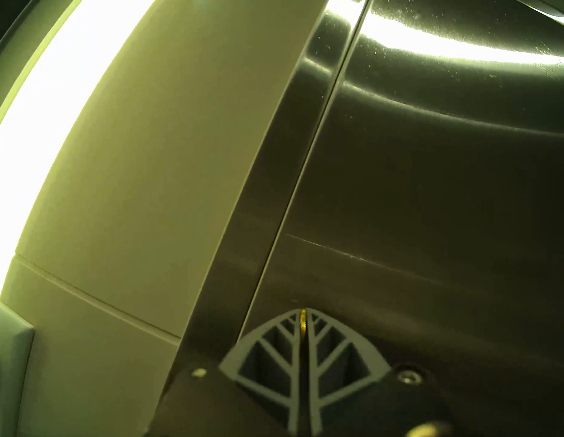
line length point (428,260) to the key near (302,324): 67 mm
z offset point (28,391) from the key near (302,324): 26 mm
3D dist point (46,97) to point (28,391): 181 mm
point (214,150) observed depth: 159 mm
lens-to-point (411,318) distance: 125 mm
est. distance point (214,150) to point (89,313): 108 mm
point (46,97) vs point (261,187) nearer: point (261,187)
